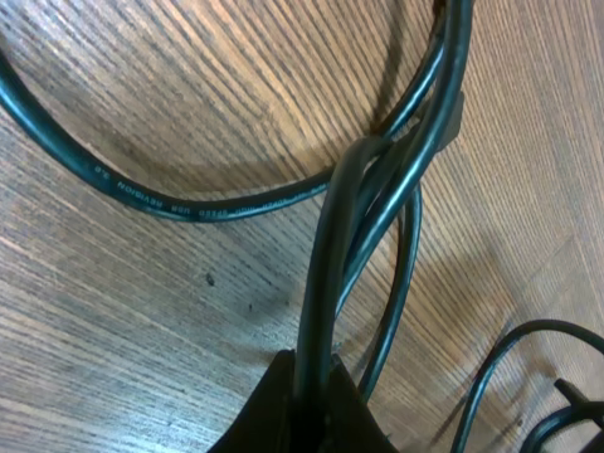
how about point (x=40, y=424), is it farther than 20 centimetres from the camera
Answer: no
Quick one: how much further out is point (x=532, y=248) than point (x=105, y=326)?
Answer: From the camera, point (x=532, y=248) is more distant than point (x=105, y=326) by 9.0 centimetres.
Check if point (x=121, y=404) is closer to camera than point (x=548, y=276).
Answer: yes
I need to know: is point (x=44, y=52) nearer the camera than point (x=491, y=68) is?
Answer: yes
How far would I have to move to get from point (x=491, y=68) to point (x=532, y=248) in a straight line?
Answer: Between point (x=491, y=68) and point (x=532, y=248), the distance is 9.9 centimetres.
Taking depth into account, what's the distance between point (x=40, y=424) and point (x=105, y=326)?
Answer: The straight-line distance between point (x=40, y=424) and point (x=105, y=326) is 3.2 centimetres.
